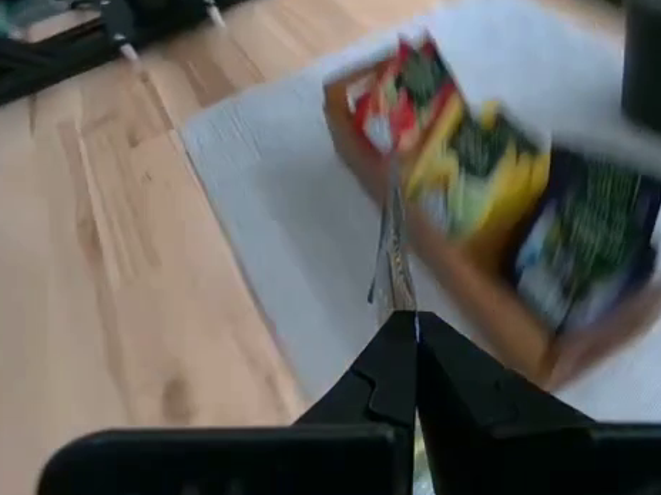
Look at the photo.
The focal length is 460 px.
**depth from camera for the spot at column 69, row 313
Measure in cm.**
About 33.9 centimeters

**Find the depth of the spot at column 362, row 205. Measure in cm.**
About 33.4 centimeters

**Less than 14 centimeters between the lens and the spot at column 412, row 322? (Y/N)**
Y

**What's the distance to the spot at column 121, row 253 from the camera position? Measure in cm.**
About 36.3 centimeters

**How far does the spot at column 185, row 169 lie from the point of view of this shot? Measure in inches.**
About 15.9 inches

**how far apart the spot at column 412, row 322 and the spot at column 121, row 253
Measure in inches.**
About 12.5 inches

